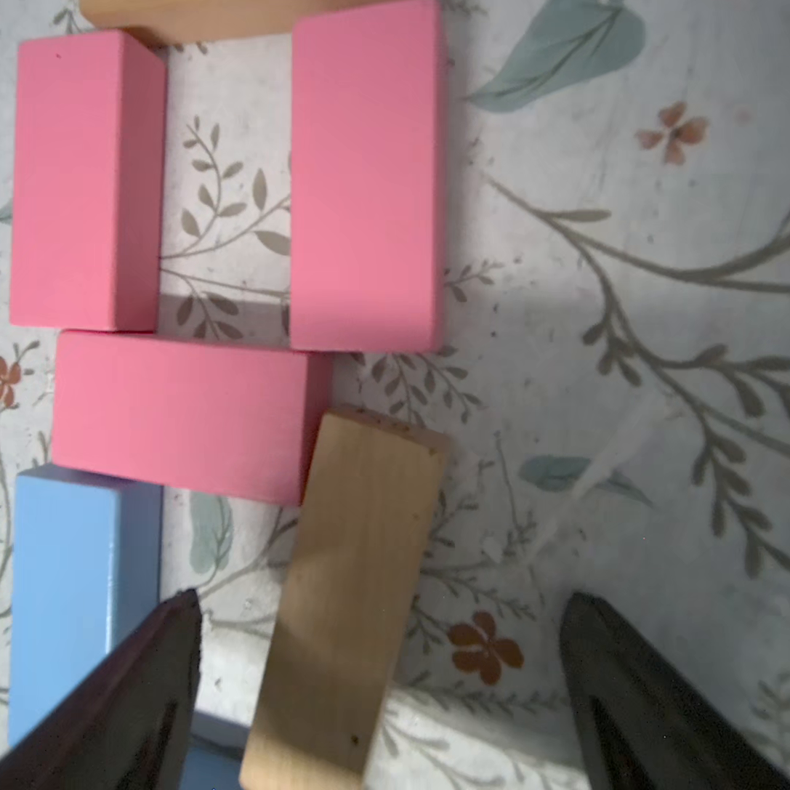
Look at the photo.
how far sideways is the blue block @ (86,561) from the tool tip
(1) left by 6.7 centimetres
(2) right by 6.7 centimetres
(1) left by 6.7 centimetres
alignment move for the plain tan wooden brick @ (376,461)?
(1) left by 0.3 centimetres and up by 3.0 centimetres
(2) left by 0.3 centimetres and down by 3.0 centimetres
(1) left by 0.3 centimetres and up by 3.0 centimetres
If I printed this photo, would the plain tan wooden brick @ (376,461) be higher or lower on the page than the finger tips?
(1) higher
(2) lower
(1) higher
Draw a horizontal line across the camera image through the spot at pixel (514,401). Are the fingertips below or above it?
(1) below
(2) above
(1) below
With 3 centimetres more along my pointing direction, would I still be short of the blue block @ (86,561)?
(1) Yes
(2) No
(2) No
